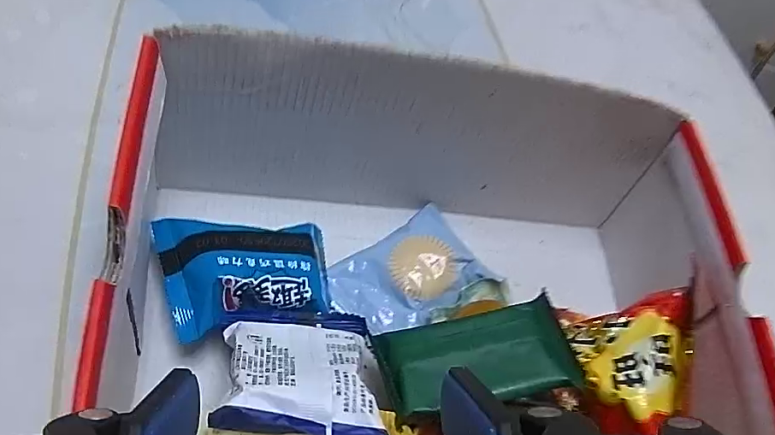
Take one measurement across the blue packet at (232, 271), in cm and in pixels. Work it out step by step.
True size ≈ 7.6 cm
Endpoints: (163, 284), (324, 256)
Size in pixels = √((324 − 163)² + (284 − 256)²) = 163 px
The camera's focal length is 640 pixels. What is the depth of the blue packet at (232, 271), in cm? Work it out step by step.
Depth = focal length × true size ÷ size in pixels = 640 × 7.6 ÷ 163 = 29.8 cm
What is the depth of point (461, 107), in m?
0.301
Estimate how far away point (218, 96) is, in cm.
28.9
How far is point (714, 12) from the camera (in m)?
0.734
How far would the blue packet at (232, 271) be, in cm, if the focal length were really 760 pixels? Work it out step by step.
Depth = focal length × true size ÷ size in pixels = 760 × 7.6 ÷ 163 = 35.4 cm
